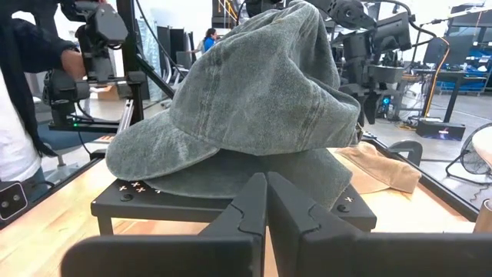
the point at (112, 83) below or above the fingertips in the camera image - Above.
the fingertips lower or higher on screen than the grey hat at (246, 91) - Lower.
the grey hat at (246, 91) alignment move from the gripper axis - Left: 9 millimetres and up: 28 millimetres.
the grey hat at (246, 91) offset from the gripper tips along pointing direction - 68 millimetres.
